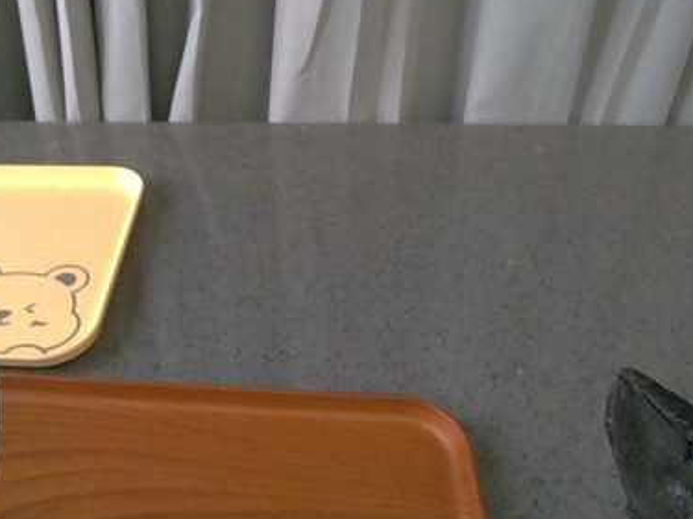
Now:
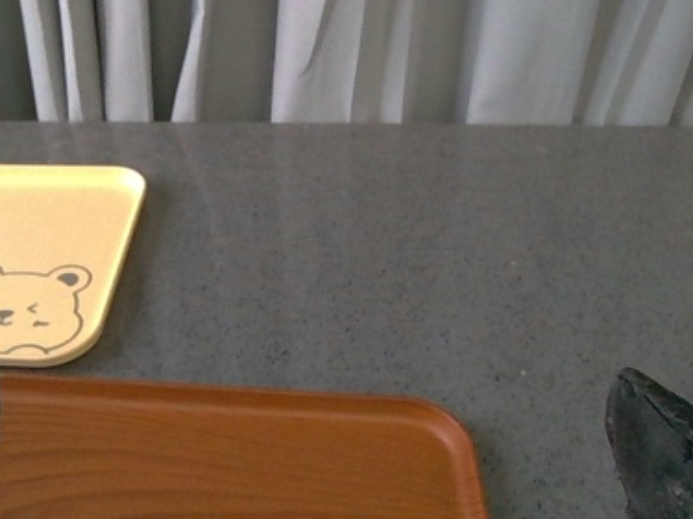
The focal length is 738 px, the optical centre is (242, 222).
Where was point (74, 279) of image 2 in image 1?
[72, 279]
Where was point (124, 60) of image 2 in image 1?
[122, 60]
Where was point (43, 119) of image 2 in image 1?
[41, 119]
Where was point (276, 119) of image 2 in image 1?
[273, 118]
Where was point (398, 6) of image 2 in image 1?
[395, 6]
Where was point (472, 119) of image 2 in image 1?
[469, 118]
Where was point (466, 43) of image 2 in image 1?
[463, 43]
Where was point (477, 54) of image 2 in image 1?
[474, 54]
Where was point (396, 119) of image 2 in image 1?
[393, 118]
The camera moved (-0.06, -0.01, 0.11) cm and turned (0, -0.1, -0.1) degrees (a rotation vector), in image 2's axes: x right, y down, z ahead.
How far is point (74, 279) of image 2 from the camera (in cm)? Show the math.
In image 1: (72, 279)
Lens distortion: small
Corrected for the turn = (72, 279) rotated by (0, 0.1, 0.1) degrees = (73, 279)
Shift in x = 73 - 74 = -1 px, too small to triangulate
Depth ≈ 51.1 cm
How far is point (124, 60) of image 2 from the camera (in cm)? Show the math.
In image 1: (122, 60)
Lens distortion: small
Corrected for the turn = (122, 60) rotated by (0, 0.1, 0.1) degrees = (124, 60)
Shift in x = 124 - 124 = 0 px, too small to triangulate
Depth ≈ 67.9 cm
